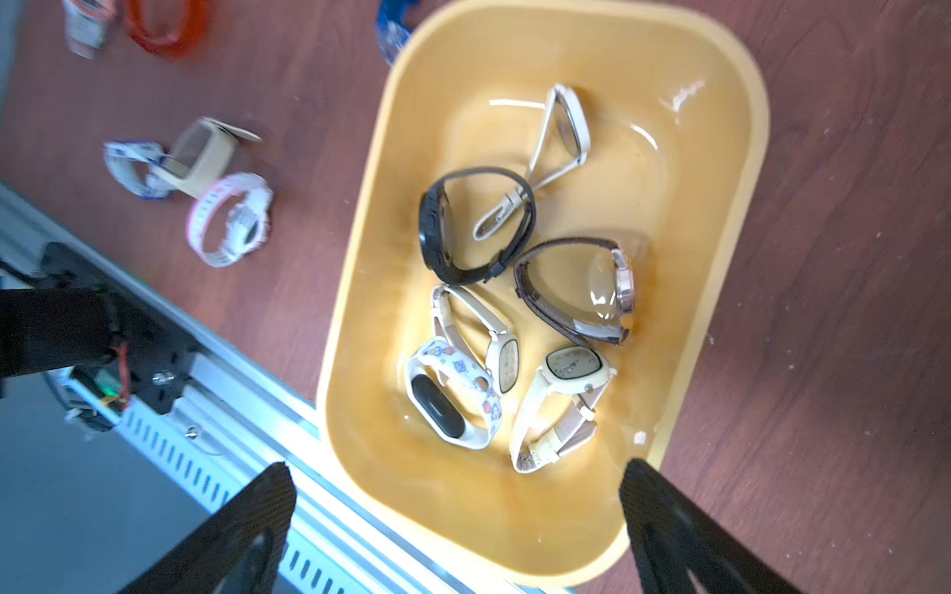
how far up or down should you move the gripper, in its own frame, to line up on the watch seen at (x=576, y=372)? 3.2 cm down
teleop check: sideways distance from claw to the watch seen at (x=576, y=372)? 6.3 cm to the right
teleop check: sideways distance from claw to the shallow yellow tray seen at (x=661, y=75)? 9.4 cm to the right
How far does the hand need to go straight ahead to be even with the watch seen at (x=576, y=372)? approximately 8.5 cm
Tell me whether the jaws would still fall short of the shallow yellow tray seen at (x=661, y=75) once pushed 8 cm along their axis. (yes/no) yes
